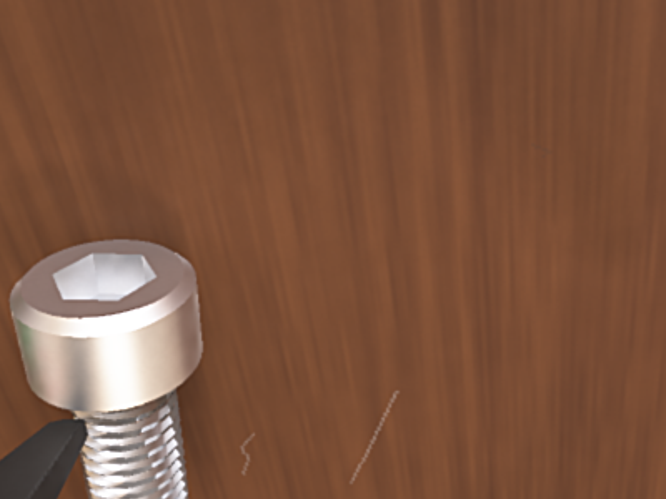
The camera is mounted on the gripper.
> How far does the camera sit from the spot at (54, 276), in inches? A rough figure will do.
5 inches from the camera.
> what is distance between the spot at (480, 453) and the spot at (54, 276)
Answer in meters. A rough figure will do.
approx 0.10 meters
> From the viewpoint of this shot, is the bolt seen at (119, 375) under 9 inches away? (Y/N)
Y
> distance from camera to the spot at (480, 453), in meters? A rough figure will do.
Around 0.17 meters.
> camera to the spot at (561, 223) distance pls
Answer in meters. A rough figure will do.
I'd estimate 0.14 meters.
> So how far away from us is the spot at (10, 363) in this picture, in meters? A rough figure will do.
Roughly 0.16 meters.
